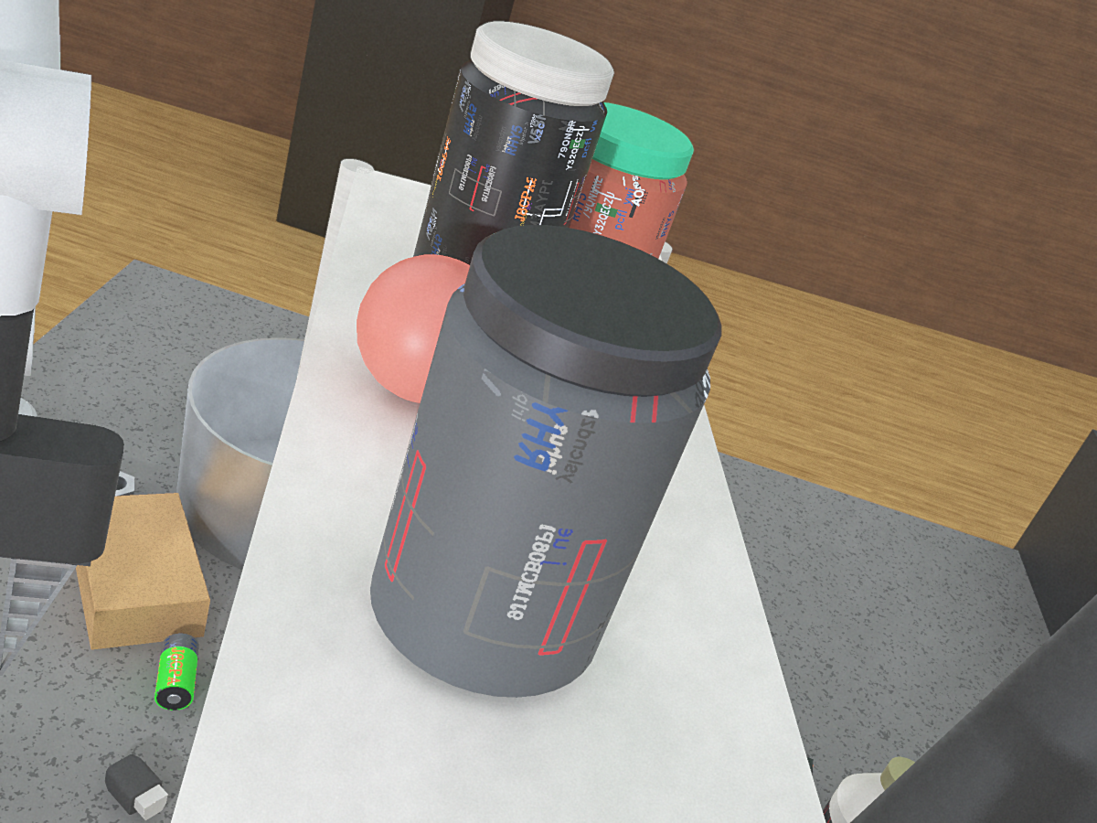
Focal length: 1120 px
(1) How distant is the box seen at <144, 576> from the battery seen at <176, 672>?
Solution: They're about 9 centimetres apart.
(2) Work out how far the box seen at <144, 576> is from the camera's viewpoint.
Solution: The camera is 83 centimetres from the box seen at <144, 576>.
(3) Depth of the battery seen at <176, 672> from the viewer?
Solution: Looks like 79 centimetres.
(4) Estimate depth: the plug seen at <135, 786>.
Solution: Somewhere near 71 centimetres.
